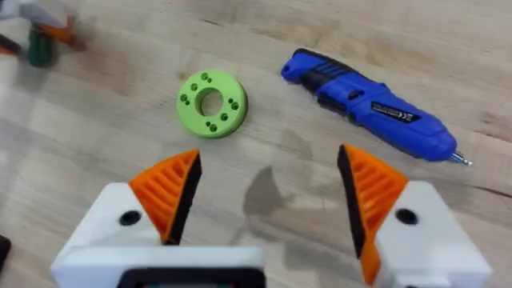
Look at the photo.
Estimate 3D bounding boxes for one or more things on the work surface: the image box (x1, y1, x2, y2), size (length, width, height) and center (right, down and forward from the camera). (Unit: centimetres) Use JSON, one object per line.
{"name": "blue electric screwdriver", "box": [282, 49, 472, 166], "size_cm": [22.6, 4.9, 4.9], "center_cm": [13.4, -3.7, 33.0]}
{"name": "green round disc", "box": [176, 70, 247, 138], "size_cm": [9.0, 8.4, 2.0], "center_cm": [-5.5, -5.0, 38.0]}

